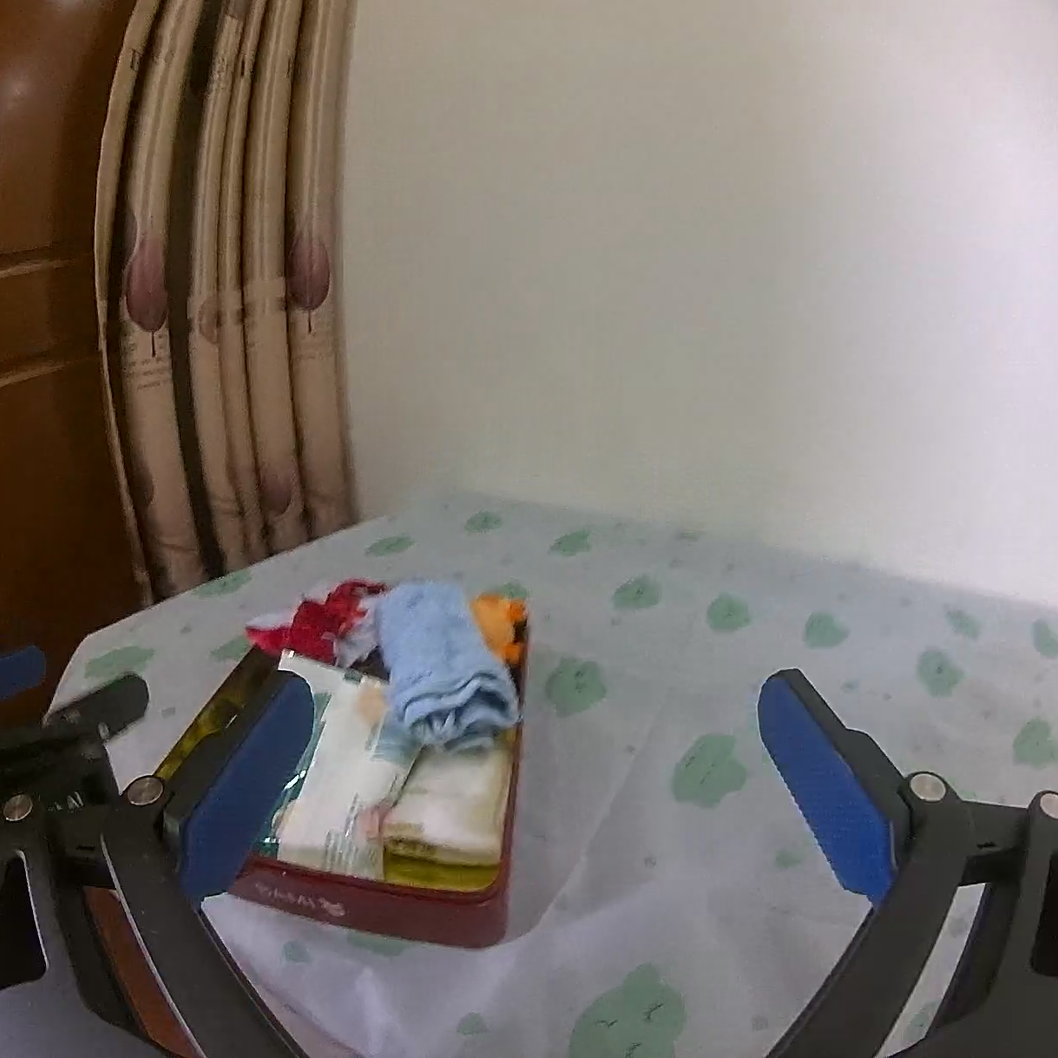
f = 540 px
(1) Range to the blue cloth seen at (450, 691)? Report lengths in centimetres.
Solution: Somewhere near 25.6 cm.
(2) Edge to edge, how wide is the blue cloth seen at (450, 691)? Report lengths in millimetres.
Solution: Looks like 59 mm.
